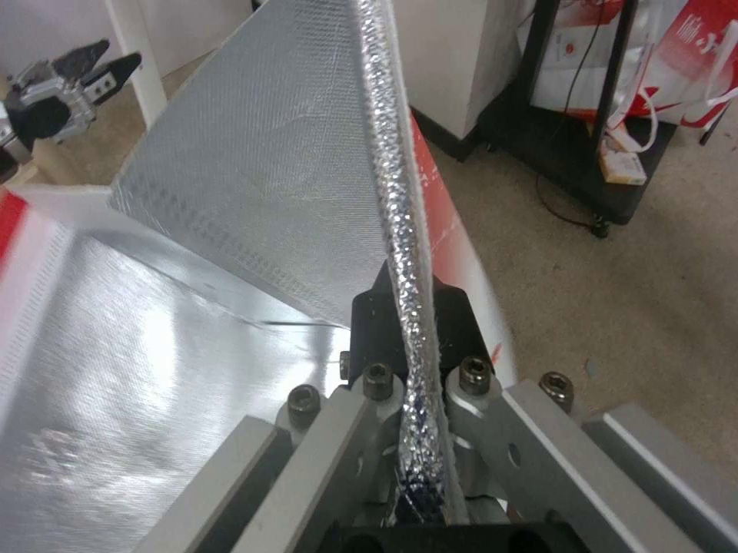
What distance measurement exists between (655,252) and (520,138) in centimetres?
37.7

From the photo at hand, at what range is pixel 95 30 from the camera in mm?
1031

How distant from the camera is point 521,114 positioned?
38.39 inches

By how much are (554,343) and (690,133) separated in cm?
75.8

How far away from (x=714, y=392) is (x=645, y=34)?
1.974 ft

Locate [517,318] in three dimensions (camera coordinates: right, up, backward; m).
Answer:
(0.321, -0.062, -0.811)

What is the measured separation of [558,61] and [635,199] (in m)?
0.30

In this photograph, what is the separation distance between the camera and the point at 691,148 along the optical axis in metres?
1.06

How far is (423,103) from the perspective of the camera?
1.02m

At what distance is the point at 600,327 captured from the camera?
0.80 meters

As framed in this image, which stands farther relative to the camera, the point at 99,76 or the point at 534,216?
the point at 534,216

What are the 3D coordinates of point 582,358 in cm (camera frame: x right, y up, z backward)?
(44.4, -12.2, -77.7)

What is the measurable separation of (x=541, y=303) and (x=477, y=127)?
39.5cm

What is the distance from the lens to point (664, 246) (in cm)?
89.7

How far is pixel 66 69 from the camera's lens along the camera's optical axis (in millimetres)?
416

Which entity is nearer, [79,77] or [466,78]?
[79,77]

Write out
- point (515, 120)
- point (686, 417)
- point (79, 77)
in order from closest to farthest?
point (79, 77), point (686, 417), point (515, 120)

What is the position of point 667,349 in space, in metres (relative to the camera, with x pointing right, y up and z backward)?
(0.628, -0.108, -0.780)

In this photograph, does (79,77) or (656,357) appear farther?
(656,357)

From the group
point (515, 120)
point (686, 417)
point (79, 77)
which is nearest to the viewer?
point (79, 77)

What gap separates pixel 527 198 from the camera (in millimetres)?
958

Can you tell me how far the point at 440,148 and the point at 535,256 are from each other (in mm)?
342

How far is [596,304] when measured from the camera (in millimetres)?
825
